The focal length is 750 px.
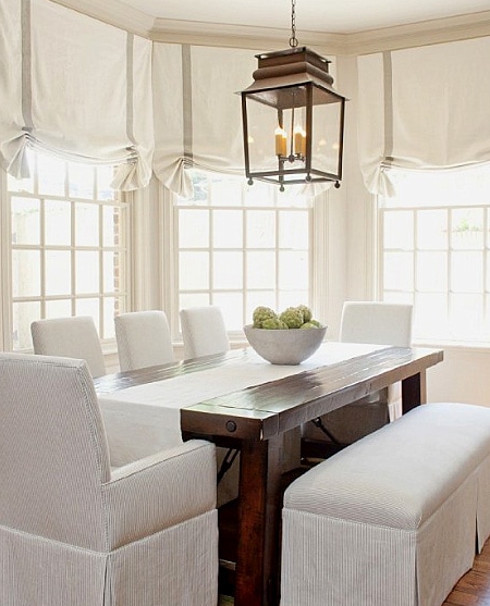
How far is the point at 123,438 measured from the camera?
9.06 feet

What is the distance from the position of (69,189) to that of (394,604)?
3390 millimetres

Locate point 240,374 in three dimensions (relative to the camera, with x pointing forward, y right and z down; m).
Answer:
(3.37, -0.02, 0.32)

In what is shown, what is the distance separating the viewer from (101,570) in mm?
2152

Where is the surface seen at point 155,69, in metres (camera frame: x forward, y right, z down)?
(5.33, -0.63, -1.64)

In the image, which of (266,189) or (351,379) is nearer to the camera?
(351,379)

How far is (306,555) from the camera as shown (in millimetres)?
2577

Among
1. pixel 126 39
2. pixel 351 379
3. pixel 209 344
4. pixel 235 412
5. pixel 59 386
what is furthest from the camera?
pixel 126 39

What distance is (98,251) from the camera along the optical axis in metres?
5.09

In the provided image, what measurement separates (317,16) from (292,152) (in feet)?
8.54

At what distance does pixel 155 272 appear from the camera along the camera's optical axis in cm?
544

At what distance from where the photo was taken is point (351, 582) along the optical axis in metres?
2.50

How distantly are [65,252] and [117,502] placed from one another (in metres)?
2.93

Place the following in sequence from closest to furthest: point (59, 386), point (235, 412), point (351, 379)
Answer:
point (59, 386) < point (235, 412) < point (351, 379)

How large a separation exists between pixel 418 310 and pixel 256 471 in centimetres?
325

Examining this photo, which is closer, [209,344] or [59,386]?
[59,386]

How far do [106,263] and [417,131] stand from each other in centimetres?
240

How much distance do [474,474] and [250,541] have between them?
3.34 feet

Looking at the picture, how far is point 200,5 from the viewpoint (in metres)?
5.05

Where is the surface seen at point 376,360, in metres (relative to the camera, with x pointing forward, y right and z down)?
(3.78, 0.66, 0.29)

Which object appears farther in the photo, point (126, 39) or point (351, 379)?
point (126, 39)

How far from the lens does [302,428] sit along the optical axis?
4.36m

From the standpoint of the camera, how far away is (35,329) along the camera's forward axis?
3439 millimetres
